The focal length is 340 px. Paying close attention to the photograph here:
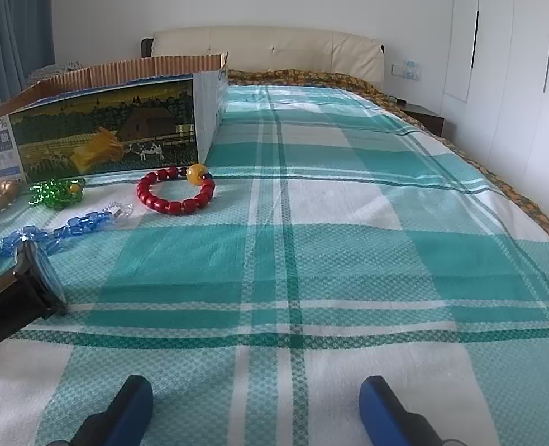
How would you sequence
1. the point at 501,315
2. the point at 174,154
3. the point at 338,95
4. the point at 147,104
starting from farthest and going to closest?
the point at 338,95
the point at 174,154
the point at 147,104
the point at 501,315

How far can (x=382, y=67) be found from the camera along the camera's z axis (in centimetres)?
232.2

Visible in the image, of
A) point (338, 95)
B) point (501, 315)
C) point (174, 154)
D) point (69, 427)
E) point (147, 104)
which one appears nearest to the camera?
point (69, 427)

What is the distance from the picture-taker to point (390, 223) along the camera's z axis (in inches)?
8.92

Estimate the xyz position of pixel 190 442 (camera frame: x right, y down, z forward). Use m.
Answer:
(-0.027, 0.071, 0.093)

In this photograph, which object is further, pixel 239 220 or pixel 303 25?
pixel 303 25

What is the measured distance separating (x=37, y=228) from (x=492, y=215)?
0.36 m

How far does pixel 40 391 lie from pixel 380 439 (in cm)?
12.8

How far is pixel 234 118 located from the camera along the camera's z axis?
46.7 centimetres

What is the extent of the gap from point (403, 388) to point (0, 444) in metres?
0.16

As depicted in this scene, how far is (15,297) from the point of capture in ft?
0.36

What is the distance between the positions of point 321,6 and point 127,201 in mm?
2600

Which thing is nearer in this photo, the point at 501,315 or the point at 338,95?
the point at 501,315

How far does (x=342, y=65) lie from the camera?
7.527 ft

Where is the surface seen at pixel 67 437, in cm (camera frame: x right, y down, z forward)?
(-7.4, 7.3, 8.7)

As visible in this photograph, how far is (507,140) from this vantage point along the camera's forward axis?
6.064 feet

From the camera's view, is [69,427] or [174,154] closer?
[69,427]

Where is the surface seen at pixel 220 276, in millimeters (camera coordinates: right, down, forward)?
(-27, 27, 170)

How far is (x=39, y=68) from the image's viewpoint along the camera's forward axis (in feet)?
6.74

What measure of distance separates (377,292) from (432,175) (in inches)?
7.90

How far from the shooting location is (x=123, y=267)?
6.86 inches

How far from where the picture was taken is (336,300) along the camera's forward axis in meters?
0.16

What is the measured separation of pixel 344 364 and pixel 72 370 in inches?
4.40
